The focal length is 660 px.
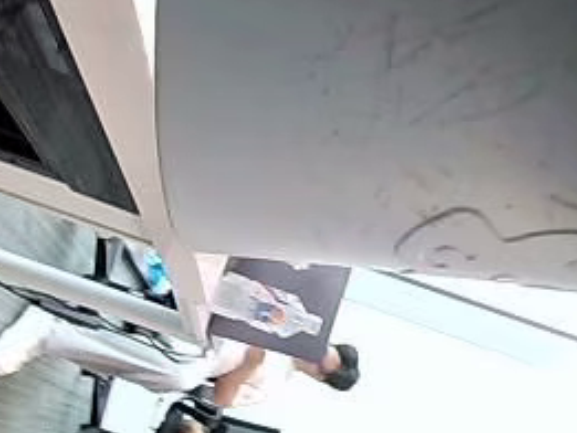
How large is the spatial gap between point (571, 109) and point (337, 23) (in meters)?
0.024

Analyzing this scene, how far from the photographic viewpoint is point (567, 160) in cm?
6.5

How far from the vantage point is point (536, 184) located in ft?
0.221

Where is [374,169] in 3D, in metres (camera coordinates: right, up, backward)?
(0.009, 0.005, -0.070)

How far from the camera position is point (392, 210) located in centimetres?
7.2

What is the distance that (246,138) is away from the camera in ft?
0.230

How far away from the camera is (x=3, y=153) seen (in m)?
0.610

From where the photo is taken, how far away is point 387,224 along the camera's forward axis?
0.073 meters

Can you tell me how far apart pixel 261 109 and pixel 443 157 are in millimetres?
19

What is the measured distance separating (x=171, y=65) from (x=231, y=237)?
0.81 inches

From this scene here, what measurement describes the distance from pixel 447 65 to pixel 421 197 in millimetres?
15

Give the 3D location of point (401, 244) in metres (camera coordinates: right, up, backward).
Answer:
(0.013, -0.003, -0.075)

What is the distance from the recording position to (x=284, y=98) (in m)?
0.067

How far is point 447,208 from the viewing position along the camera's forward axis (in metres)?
0.071

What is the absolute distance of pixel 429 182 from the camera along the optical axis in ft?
0.229

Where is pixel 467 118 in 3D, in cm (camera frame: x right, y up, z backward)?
(1.8, 1.0, -6.5)
